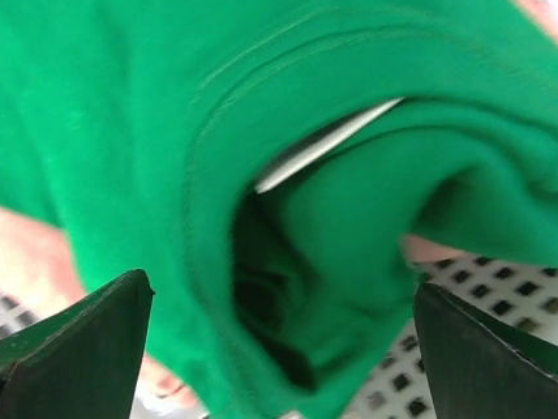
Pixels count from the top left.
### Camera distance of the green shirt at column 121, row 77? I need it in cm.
approximately 15.5 cm

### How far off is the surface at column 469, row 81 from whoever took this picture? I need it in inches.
approximately 4.1 in

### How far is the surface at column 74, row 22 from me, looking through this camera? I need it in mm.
approximately 156 mm

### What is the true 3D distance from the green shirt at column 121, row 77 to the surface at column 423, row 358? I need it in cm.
approximately 12.0 cm

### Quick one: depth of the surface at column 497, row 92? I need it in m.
approximately 0.105 m

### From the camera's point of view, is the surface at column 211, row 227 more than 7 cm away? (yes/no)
yes

